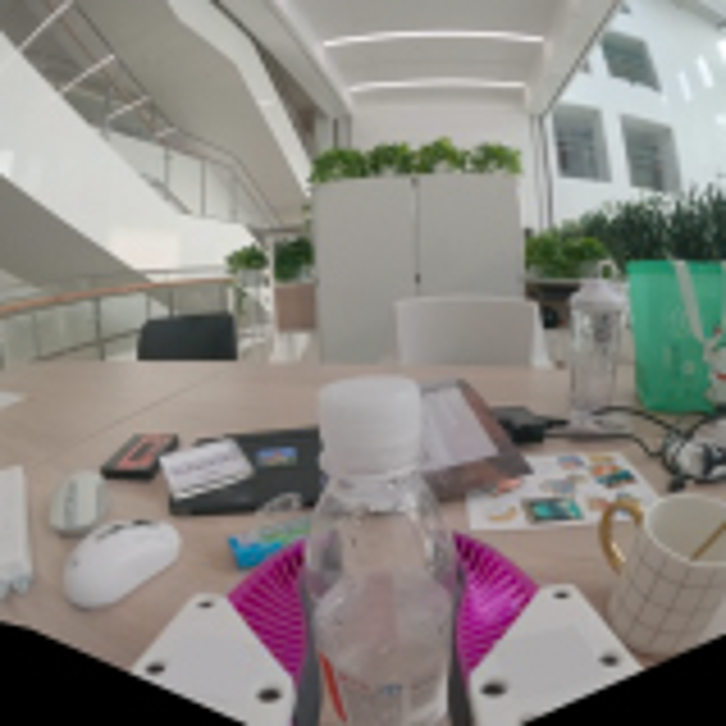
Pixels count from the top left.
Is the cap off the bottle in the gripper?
no, it's on

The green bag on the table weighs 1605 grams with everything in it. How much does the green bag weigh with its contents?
1605 grams

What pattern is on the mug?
a grid of thin lines

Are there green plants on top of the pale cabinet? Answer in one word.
yes

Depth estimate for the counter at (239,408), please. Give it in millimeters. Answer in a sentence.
The counter at (239,408) appears at a camera distance of 631 mm.

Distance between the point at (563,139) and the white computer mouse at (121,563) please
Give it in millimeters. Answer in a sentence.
Measured point to point, the point at (563,139) and the white computer mouse at (121,563) are 7324 mm apart.

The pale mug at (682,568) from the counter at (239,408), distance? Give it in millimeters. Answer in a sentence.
The pale mug at (682,568) and the counter at (239,408) sit about 620 mm from each other.

